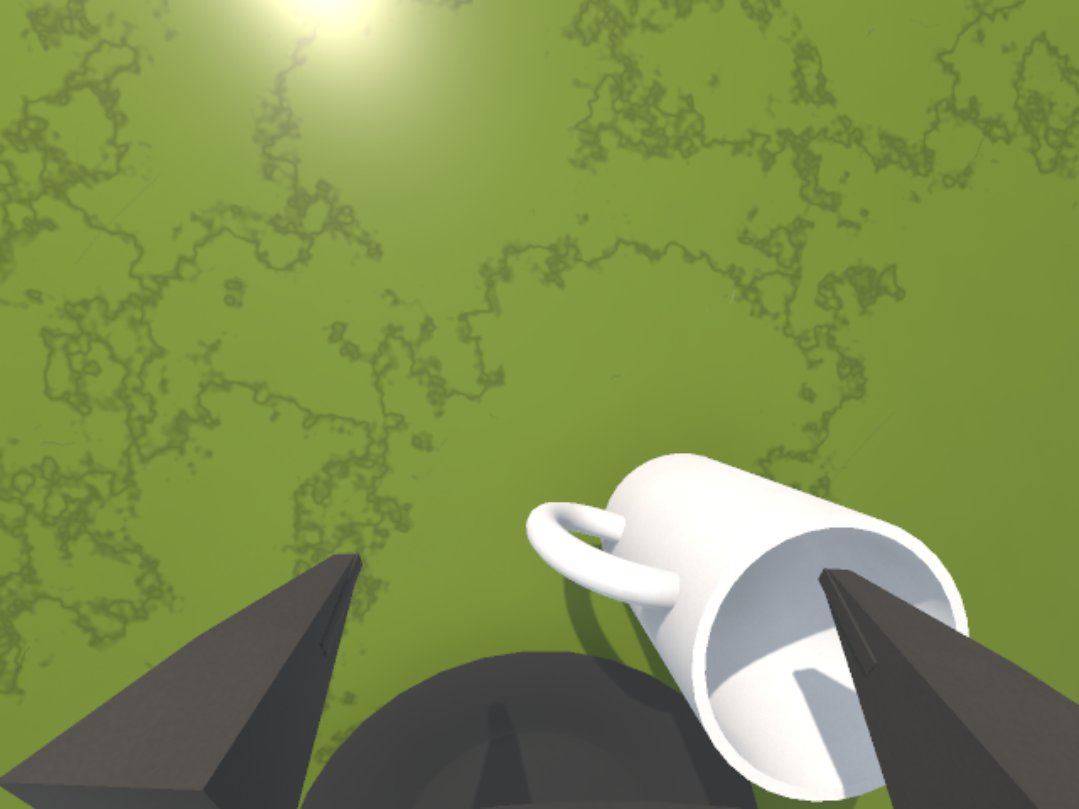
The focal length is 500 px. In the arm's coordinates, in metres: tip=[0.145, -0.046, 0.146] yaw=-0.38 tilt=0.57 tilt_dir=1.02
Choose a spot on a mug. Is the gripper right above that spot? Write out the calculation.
Mug: at (764, 616)
Spot straight below the gripper: (545, 479)
Error right in the image ≈ 0.079 m
Error up in the image ≈ -0.043 m
Image right, in the arm's axes = (cos(yaw), sin(yaw)) = (cos(-0.38), sin(-0.38)) = (0.929, -0.371)
Image up, in the arm's axes = (-sin(yaw), cos(yaw)) = (0.371, 0.929)
Move = error right × image right + error up × image up = 0.079 × (0.929, -0.371) + (-0.043) × (0.371, 0.929) = (0.057, -0.069) m
New position = tip + move = (0.145, -0.046) + (0.057, -0.069) = (0.202, -0.115) m
Distance to move = √(0.057² + (-0.069)²) = 0.089 m
Lined up (within 0.02 m)? 0.089 ≥ 0.02, so no
